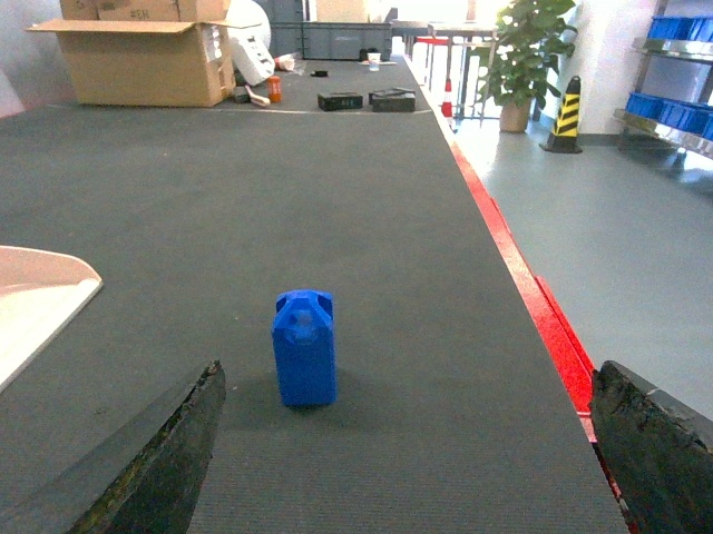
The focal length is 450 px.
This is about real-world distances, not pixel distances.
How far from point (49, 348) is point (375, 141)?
847mm

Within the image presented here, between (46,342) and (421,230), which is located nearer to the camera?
(46,342)

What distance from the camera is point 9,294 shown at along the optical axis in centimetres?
49.1

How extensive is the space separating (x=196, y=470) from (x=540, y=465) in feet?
0.98

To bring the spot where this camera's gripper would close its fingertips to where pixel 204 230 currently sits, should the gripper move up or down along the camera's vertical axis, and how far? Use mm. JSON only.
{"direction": "up", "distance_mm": 89}

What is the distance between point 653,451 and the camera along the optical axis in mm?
80

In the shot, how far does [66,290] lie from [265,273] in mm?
224

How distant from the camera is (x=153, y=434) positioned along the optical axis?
73 mm

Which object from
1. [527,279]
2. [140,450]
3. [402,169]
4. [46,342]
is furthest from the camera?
[402,169]

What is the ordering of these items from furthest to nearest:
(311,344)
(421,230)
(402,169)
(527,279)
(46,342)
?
(402,169) > (421,230) > (527,279) > (46,342) > (311,344)

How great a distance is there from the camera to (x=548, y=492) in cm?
30.0

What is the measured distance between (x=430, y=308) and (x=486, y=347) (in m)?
0.08

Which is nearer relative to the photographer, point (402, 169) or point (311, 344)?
point (311, 344)

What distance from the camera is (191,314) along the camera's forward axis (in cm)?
47.4

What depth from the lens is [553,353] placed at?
424 mm

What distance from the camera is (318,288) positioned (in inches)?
20.47

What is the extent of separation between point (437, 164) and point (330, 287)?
21.14 inches

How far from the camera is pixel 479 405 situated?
14.41 inches

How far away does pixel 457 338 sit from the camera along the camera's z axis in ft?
1.45

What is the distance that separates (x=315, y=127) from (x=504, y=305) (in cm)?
89.5

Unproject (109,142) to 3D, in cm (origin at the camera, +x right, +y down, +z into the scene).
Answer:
(-62.3, -32.4, 107.6)

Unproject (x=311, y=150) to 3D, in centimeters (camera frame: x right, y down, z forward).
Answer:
(-12.4, -28.9, 102.8)

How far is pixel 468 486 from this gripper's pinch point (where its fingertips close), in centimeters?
24.5

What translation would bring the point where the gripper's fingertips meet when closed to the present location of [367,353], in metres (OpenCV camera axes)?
(-0.007, 0.051, 0.320)

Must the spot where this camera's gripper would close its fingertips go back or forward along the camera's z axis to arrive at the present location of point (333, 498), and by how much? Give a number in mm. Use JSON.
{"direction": "forward", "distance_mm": 194}

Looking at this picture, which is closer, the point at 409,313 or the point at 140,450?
the point at 140,450

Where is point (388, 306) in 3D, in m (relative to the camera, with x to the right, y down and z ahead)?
(0.026, 0.035, 0.492)
